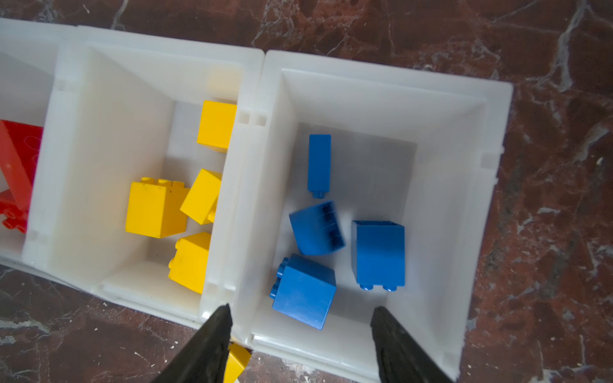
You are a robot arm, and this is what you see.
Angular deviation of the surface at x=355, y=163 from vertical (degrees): 89
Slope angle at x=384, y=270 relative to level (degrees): 1
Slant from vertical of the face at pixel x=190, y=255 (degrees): 89
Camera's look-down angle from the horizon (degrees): 84
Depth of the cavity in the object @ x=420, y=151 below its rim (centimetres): 7.7
